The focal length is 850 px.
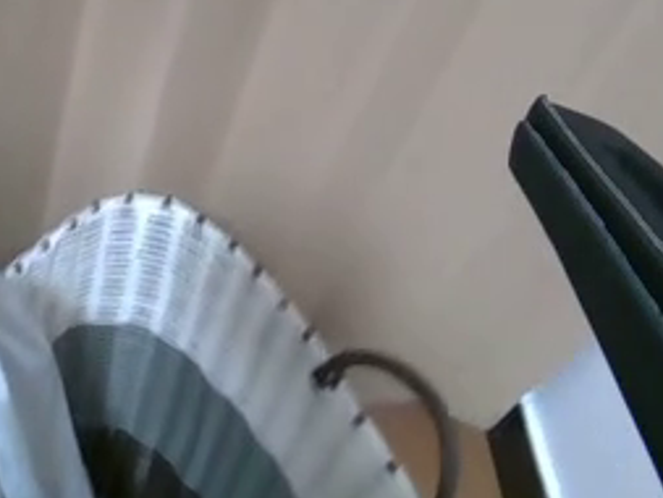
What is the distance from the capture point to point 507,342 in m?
1.178

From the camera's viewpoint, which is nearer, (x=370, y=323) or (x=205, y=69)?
(x=205, y=69)

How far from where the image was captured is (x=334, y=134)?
932 mm

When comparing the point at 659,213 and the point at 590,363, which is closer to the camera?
the point at 659,213

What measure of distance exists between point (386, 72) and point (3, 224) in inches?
18.94

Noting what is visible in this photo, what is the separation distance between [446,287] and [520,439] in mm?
300

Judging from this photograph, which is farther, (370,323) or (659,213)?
(370,323)

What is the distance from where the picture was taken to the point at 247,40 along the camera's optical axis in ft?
2.718

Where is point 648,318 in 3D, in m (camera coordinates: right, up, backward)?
(0.052, -0.011, -0.159)

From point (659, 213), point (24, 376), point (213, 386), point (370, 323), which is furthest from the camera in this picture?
point (370, 323)

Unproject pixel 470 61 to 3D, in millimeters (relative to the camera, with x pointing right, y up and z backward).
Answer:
(132, 184, -864)

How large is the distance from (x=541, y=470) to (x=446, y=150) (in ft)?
1.666

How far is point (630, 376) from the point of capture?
16.9 cm

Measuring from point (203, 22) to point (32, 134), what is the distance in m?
0.232

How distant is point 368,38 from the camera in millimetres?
835

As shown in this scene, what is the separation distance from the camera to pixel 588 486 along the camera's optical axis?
1.161 metres

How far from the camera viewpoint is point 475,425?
4.353 feet

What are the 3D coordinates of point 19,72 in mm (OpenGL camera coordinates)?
(-311, 176, -806)

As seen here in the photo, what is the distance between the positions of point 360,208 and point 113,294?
31.9cm

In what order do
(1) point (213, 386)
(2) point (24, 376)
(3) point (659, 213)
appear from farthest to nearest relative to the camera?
(1) point (213, 386) > (2) point (24, 376) > (3) point (659, 213)

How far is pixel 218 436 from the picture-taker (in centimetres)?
83.9

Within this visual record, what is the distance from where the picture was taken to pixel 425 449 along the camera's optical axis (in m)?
1.281

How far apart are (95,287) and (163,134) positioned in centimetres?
19.7
